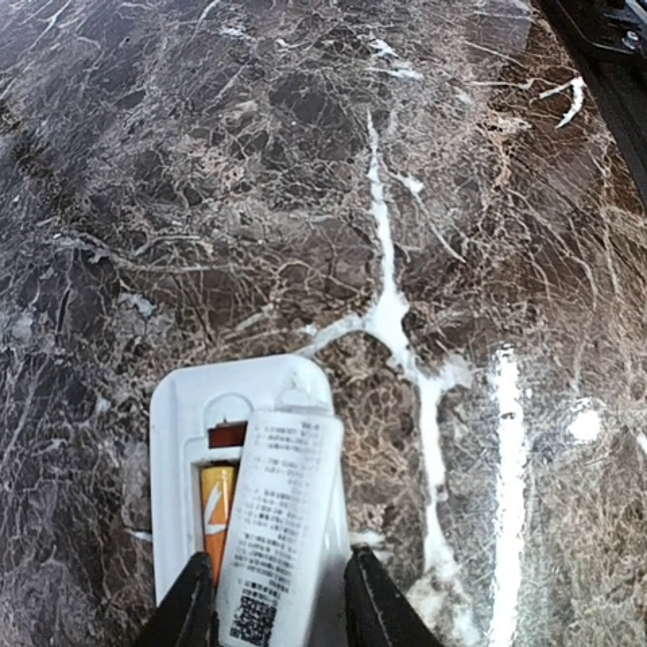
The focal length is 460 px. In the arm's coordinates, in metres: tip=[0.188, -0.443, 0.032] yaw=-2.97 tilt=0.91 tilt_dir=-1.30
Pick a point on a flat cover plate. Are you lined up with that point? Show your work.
Flat cover plate: at (276, 527)
Spot straight below the gripper: (282, 570)
Offset right in the image ≈ 0.000 m
Offset up in the image ≈ 0.010 m
Image right, in the arm's axes = (cos(yaw), sin(yaw)) = (cos(-2.97), sin(-2.97)) = (-0.985, -0.171)
Image up, in the arm's axes = (-sin(yaw), cos(yaw)) = (0.171, -0.985)
Move = offset right × image right + offset up × image up = 0.000 × (-0.985, -0.171) + 0.010 × (0.171, -0.985) = (0.002, -0.010) m
New position = tip + move = (0.188, -0.443) + (0.002, -0.010) = (0.190, -0.453) m
Length of the move = √(0.002² + (-0.010)²) = 0.010 m
Lined up (within 0.02 m)? 0.010 < 0.02, so yes
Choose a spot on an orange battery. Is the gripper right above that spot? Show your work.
Orange battery: at (217, 506)
Spot straight below the gripper: (282, 570)
Offset right in the image ≈ -0.016 m
Offset up in the image ≈ 0.016 m
Image right, in the arm's axes = (cos(yaw), sin(yaw)) = (cos(-2.97), sin(-2.97)) = (-0.985, -0.171)
Image up, in the arm's axes = (-sin(yaw), cos(yaw)) = (0.171, -0.985)
Move = offset right × image right + offset up × image up = -0.016 × (-0.985, -0.171) + 0.016 × (0.171, -0.985) = (0.018, -0.013) m
New position = tip + move = (0.188, -0.443) + (0.018, -0.013) = (0.206, -0.456) m
Length of the move = √(0.018² + (-0.013)²) = 0.022 m
Lined up (within 0.02 m)? 0.022 ≥ 0.02, so no
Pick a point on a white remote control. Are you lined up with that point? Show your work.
White remote control: at (190, 419)
Spot straight below the gripper: (282, 570)
Offset right in the image ≈ -0.023 m
Offset up in the image ≈ 0.037 m
Image right, in the arm's axes = (cos(yaw), sin(yaw)) = (cos(-2.97), sin(-2.97)) = (-0.985, -0.171)
Image up, in the arm's axes = (-sin(yaw), cos(yaw)) = (0.171, -0.985)
Move = offset right × image right + offset up × image up = -0.023 × (-0.985, -0.171) + 0.037 × (0.171, -0.985) = (0.029, -0.033) m
New position = tip + move = (0.188, -0.443) + (0.029, -0.033) = (0.217, -0.476) m
Length of the move = √(0.029² + (-0.033)²) = 0.044 m
Lined up (within 0.02 m)? 0.044 ≥ 0.02, so no
